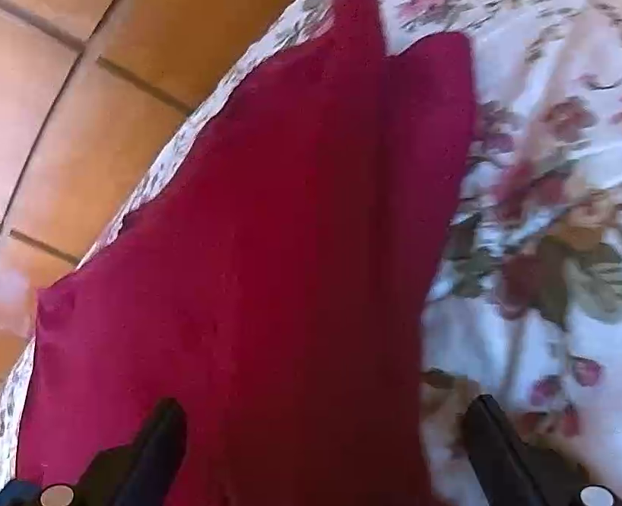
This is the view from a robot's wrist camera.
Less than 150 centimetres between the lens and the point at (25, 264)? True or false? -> True.
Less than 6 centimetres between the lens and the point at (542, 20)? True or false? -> False.
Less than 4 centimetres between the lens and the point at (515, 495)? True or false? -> False.
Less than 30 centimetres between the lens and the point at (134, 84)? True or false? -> False.
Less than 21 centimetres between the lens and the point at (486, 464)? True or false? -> True.
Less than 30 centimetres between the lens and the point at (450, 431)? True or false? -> True.
